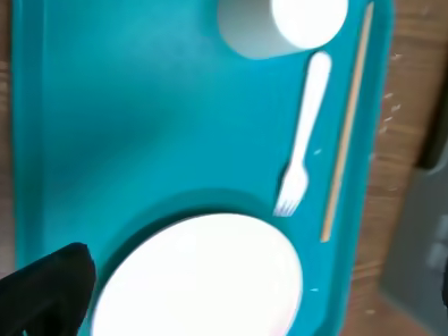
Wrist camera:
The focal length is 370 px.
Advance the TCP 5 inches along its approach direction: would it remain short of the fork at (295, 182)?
Yes
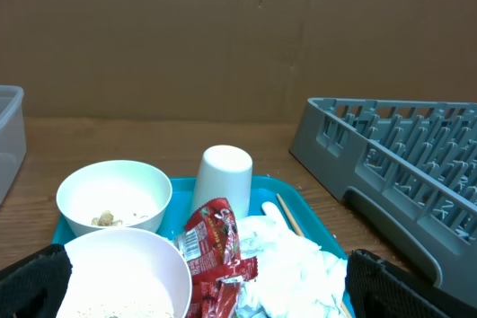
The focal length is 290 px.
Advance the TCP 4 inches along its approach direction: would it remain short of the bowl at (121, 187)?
Yes
